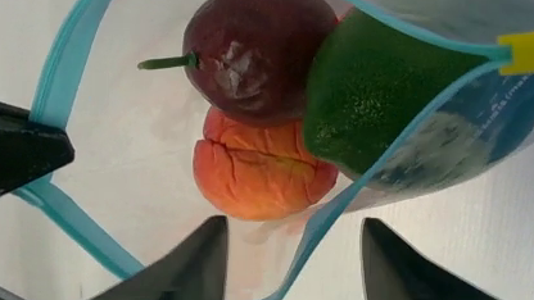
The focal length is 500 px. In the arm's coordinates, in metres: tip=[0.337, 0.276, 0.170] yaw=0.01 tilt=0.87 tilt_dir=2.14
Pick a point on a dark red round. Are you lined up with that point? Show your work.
Dark red round: at (256, 48)
Spot straight below the gripper: (445, 156)
Offset right in the picture ≈ -0.031 m
Offset up in the picture ≈ 0.054 m
Picture right, in the arm's axes = (cos(yaw), sin(yaw)) = (cos(0.01), sin(0.01)) = (1.000, 0.010)
Picture up, in the arm's axes = (-sin(yaw), cos(yaw)) = (-0.010, 1.000)
Move = offset right × picture right + offset up × picture up = -0.031 × (1.000, 0.010) + 0.054 × (-0.010, 1.000) = (-0.032, 0.054) m
Goal = tip + move = (0.337, 0.276) + (-0.032, 0.054) = (0.305, 0.330) m
Distance to move = √((-0.032)² + 0.054²) = 0.063 m
Lined up (within 0.02 m)? 0.063 ≥ 0.02, so no
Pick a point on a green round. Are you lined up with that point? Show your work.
Green round: at (378, 101)
Spot straight below the gripper: (445, 156)
Offset right in the picture ≈ 0.018 m (as if seen from straight overhead; perspective puts the point's pixel left of the landing spot)
Offset up in the picture ≈ 0.037 m
Picture right, in the arm's axes = (cos(yaw), sin(yaw)) = (cos(0.01), sin(0.01)) = (1.000, 0.010)
Picture up, in the arm's axes = (-sin(yaw), cos(yaw)) = (-0.010, 1.000)
Move = offset right × picture right + offset up × picture up = 0.018 × (1.000, 0.010) + 0.037 × (-0.010, 1.000) = (0.018, 0.037) m
Goal = tip + move = (0.337, 0.276) + (0.018, 0.037) = (0.355, 0.313) m
Distance to move = √(0.018² + 0.037²) = 0.041 m
Lined up (within 0.02 m)? 0.041 ≥ 0.02, so no
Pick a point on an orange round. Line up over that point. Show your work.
Orange round: at (262, 177)
Spot straight below the gripper: (445, 156)
Offset right in the picture ≈ -0.051 m
Offset up in the picture ≈ 0.002 m
Picture right, in the arm's axes = (cos(yaw), sin(yaw)) = (cos(0.01), sin(0.01)) = (1.000, 0.010)
Picture up, in the arm's axes = (-sin(yaw), cos(yaw)) = (-0.010, 1.000)
Move = offset right × picture right + offset up × picture up = -0.051 × (1.000, 0.010) + 0.002 × (-0.010, 1.000) = (-0.051, 0.001) m
Goal = tip + move = (0.337, 0.276) + (-0.051, 0.001) = (0.286, 0.277) m
Distance to move = √((-0.051)² + 0.001²) = 0.051 m
Lined up already (within 0.02 m)? 0.051 ≥ 0.02, so no
